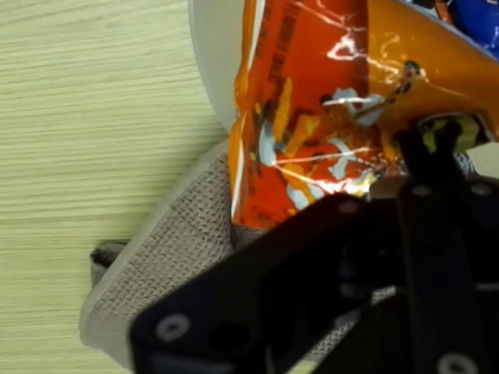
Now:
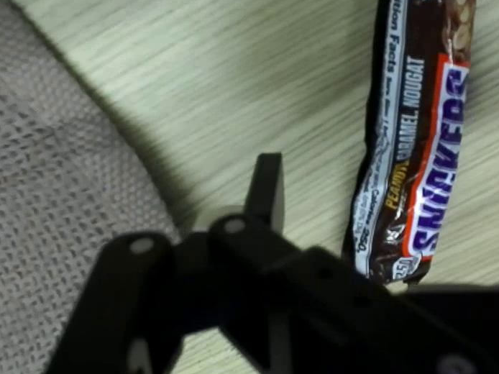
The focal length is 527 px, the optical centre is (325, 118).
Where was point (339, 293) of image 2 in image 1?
on the gripper
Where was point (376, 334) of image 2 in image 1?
on the gripper
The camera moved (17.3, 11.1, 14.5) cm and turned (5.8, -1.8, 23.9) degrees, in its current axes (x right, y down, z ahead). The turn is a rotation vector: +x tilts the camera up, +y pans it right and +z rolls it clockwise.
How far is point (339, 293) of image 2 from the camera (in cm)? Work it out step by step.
Match in image 1: it moves with the camera, so can't triangulate
Depth by eye ≈ 8.8 cm
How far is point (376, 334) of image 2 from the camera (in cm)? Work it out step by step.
Match in image 1: it moves with the camera, so can't triangulate
Depth by eye ≈ 7.7 cm
